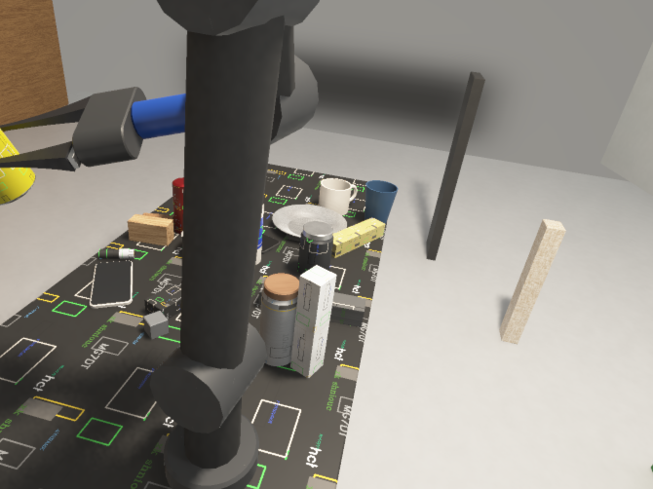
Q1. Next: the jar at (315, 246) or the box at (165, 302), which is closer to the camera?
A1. the box

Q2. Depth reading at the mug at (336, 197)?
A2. 49.4 in

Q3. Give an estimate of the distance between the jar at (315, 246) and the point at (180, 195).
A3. 13.8 in

